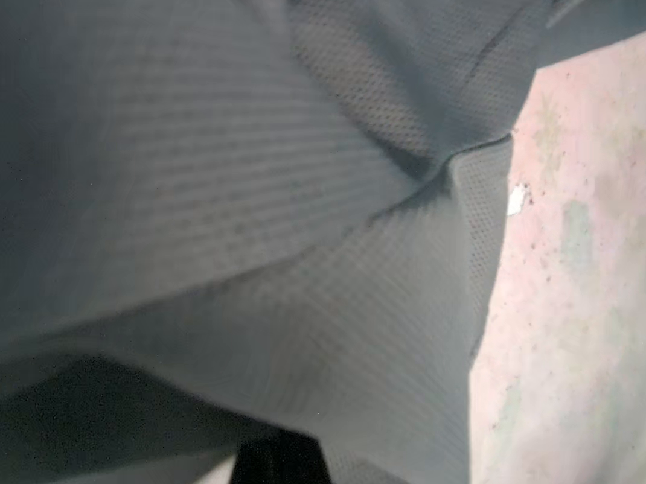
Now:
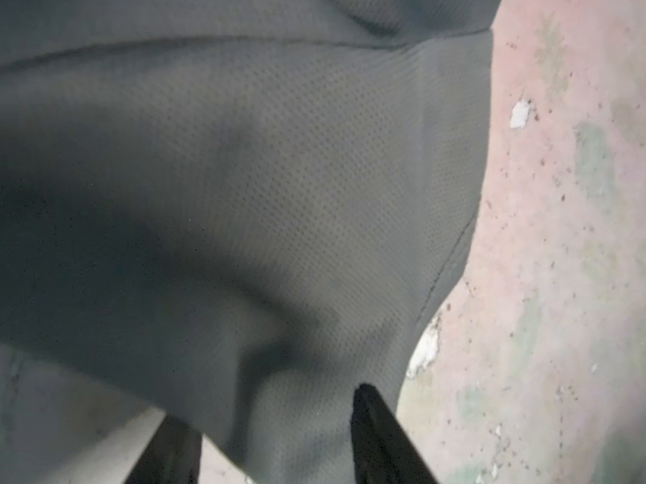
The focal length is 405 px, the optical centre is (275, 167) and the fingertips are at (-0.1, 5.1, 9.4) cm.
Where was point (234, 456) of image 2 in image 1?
out of view
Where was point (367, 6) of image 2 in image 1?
[394, 129]
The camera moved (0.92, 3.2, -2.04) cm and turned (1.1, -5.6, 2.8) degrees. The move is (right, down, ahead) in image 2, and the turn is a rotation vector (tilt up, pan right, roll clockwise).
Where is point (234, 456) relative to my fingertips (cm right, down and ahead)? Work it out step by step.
In image 1: out of view, so can't triangulate
Depth ≈ 10.7 cm
Right of the camera ≈ -1.1 cm
Down from the camera ≈ 7.1 cm
Offset = (right, down, depth) - fingertips = (-1.1, 7.1, 10.7) - (-0.1, 5.1, 9.4) = (-1.0, 2.0, 1.3) cm
Between the fingers? no
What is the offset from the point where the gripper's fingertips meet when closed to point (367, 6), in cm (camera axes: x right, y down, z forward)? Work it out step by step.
In image 1: (394, 129)
Lens distortion: small
Without the rotation = (394, 129) rotated by (-1.1, 5.6, -2.8) degrees = (436, 129)
Shift in y = 129 - 6 = 123 px
Pixels from centre = 129 - 167 = -38 px
Depth = (focal length × move down - pixels from centre × move ahead) / shift = (405 × 3.2 - (-38) × (-2.04)) / 123 = (1296 - 77.52) / 123 = 1218.48 / 123 = 9.9 cm
Right of the camera ≈ 2.3 cm
Down from the camera ≈ -3.7 cm
Offset = (right, down, depth) - fingertips = (2.3, -3.7, 9.9) - (-0.1, 5.1, 9.4) = (2.4, -8.8, 0.5) cm
Between the fingers? no
